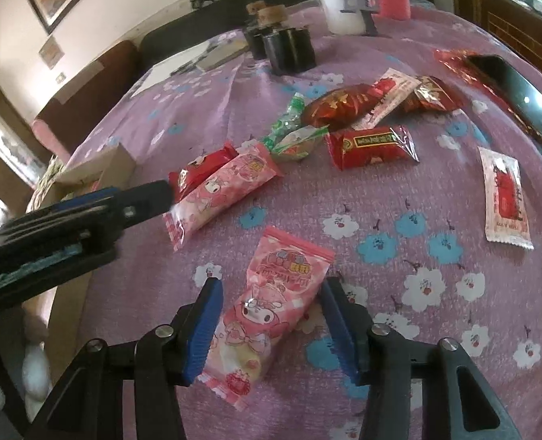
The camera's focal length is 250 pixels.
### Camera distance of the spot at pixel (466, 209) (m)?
0.120 meters

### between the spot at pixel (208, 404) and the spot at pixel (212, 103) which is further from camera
The spot at pixel (212, 103)

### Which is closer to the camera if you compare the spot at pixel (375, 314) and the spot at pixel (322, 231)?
The spot at pixel (375, 314)

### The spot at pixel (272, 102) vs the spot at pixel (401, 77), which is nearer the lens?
The spot at pixel (401, 77)

